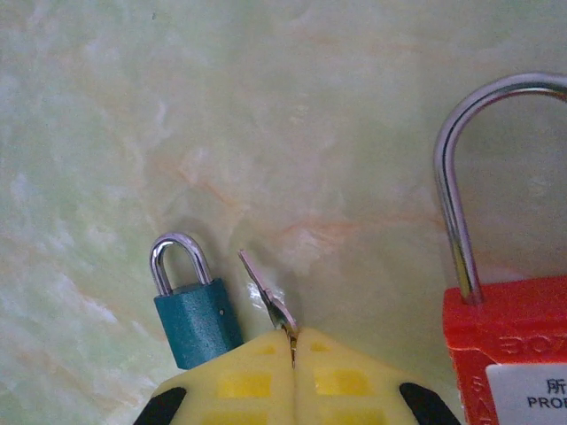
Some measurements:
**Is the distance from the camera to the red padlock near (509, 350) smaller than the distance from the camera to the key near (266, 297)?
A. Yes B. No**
A.

